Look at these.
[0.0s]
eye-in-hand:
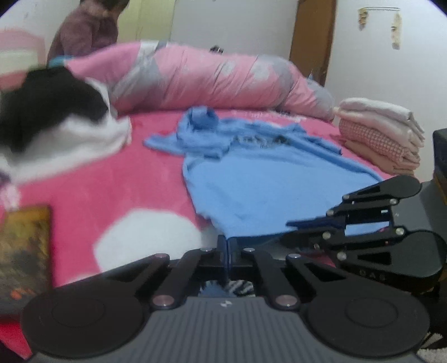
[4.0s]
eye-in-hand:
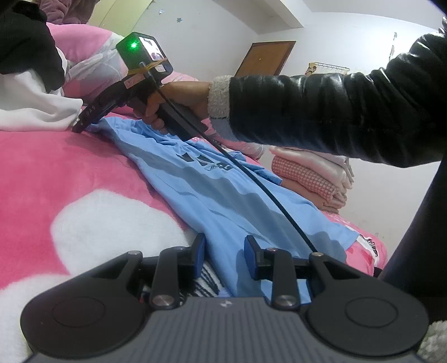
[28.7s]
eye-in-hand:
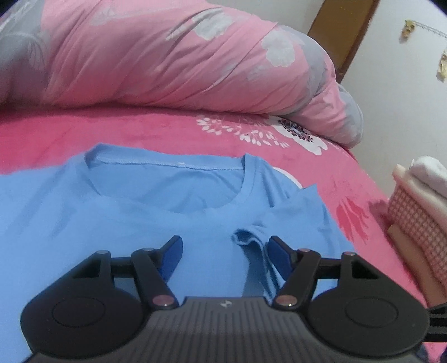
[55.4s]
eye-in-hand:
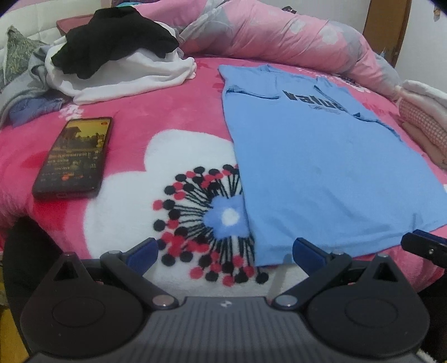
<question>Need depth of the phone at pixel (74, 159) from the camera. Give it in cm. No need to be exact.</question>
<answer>18 centimeters</answer>
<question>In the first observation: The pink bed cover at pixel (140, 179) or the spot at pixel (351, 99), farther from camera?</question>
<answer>the spot at pixel (351, 99)</answer>
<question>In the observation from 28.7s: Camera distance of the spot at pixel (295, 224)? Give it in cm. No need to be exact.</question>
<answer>22 centimeters</answer>
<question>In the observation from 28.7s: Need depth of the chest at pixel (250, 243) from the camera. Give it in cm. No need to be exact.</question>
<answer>18 centimeters</answer>
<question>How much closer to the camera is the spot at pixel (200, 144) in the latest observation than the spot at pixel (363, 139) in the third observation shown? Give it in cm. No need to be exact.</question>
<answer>108 centimeters</answer>
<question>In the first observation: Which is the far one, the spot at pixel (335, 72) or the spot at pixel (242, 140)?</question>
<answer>the spot at pixel (335, 72)</answer>
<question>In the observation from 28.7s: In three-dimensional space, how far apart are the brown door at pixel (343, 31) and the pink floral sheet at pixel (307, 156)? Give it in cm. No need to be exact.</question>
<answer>200 centimeters</answer>
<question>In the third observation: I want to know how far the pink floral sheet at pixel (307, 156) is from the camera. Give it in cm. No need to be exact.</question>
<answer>43 centimeters</answer>
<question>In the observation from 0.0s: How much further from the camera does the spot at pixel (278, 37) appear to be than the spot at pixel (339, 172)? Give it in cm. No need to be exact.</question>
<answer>185 centimeters</answer>
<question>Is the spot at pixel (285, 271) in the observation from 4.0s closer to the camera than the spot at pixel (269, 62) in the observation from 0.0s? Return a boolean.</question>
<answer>true</answer>
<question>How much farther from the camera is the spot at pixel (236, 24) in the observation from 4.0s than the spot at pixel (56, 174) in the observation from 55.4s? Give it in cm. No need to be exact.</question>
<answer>222 centimeters</answer>
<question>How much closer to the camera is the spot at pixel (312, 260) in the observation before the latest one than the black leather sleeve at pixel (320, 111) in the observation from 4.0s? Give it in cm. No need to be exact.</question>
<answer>14 centimeters</answer>
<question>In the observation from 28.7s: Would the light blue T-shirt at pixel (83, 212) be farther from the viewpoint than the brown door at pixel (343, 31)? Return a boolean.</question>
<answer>false</answer>
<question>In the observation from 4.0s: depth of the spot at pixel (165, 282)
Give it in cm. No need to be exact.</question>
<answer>7 centimeters</answer>
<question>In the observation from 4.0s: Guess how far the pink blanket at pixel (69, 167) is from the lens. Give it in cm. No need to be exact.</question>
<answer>16 centimeters</answer>
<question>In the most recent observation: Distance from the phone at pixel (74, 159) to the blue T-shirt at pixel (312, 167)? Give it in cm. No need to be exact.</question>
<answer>27 centimeters</answer>
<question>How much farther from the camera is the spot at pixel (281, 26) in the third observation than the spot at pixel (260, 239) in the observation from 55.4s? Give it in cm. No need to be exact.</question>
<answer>23 centimeters</answer>
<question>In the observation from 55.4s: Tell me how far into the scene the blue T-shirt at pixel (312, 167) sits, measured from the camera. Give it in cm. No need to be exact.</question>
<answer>23 centimeters</answer>
